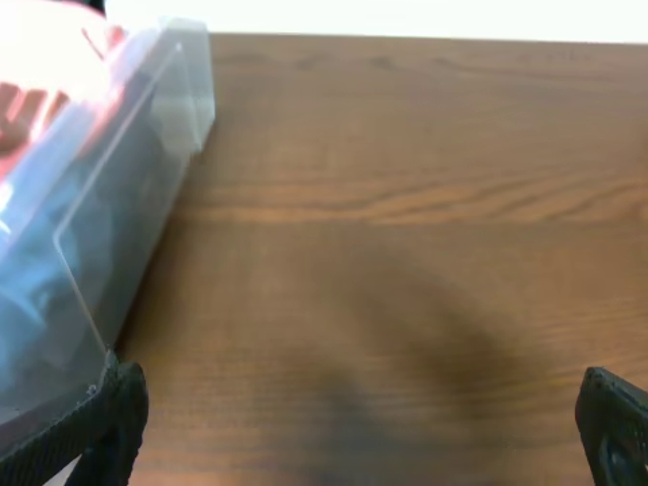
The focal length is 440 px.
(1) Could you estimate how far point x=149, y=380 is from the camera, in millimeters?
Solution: Around 248 mm.
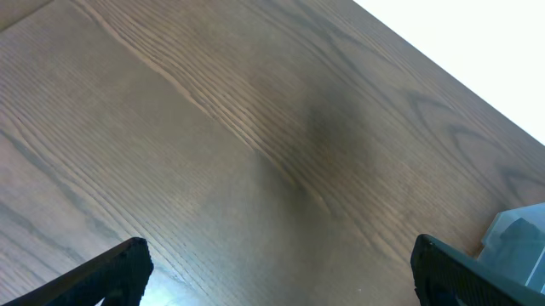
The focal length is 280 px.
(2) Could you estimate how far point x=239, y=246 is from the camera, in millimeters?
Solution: Around 352 mm.
